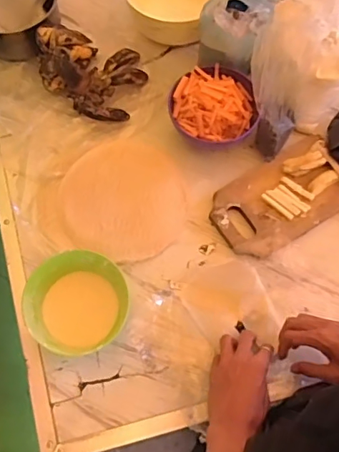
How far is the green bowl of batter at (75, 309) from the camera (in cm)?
72.8
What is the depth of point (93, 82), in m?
0.827
